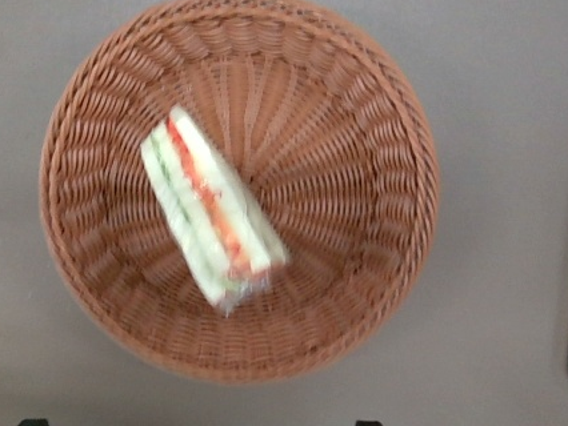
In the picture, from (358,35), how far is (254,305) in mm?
229

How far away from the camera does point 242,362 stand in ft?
1.382

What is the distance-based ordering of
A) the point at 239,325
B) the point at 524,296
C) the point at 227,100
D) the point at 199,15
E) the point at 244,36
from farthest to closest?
1. the point at 524,296
2. the point at 239,325
3. the point at 227,100
4. the point at 244,36
5. the point at 199,15

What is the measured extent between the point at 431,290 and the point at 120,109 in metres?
0.304

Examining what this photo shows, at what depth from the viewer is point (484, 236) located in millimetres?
456

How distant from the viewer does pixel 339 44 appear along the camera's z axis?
13.99 inches

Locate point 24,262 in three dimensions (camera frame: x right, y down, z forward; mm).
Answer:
(-229, 44, 438)

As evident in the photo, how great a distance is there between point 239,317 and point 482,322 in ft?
0.725

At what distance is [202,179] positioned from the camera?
1.148 feet

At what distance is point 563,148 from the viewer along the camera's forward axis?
443mm

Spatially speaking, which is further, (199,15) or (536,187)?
(536,187)

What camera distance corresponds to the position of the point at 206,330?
43.7 cm

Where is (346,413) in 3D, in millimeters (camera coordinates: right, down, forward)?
(60, 195, 491)

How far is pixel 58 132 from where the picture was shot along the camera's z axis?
1.192 ft

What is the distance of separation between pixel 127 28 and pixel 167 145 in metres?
0.081

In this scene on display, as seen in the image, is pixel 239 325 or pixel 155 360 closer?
pixel 155 360

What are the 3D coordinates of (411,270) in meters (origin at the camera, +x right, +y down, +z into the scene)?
(0.096, 0.045, 0.397)

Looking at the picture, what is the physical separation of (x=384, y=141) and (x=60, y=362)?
1.149 feet

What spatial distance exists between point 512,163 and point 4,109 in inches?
16.34

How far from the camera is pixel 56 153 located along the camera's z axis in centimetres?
36.4

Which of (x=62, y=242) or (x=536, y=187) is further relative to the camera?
(x=536, y=187)

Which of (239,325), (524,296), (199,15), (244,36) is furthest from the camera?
(524,296)

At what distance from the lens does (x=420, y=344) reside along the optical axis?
47.8 centimetres
